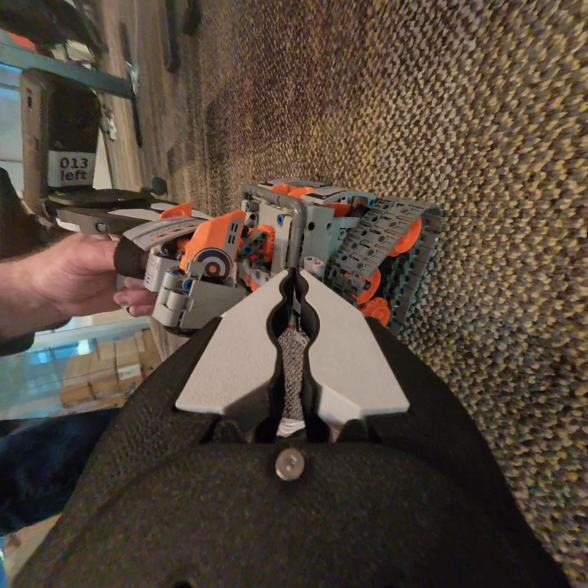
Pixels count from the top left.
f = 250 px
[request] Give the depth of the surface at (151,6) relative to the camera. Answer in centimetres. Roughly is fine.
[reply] approx. 81 cm
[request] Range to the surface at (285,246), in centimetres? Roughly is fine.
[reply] approx. 16 cm
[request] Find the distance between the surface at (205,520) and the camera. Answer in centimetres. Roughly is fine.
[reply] approx. 4 cm
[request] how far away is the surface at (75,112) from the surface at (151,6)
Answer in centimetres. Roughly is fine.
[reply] approx. 106 cm
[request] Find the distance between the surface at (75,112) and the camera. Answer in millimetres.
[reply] approx. 190 mm
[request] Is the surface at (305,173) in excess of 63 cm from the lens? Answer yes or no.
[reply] no
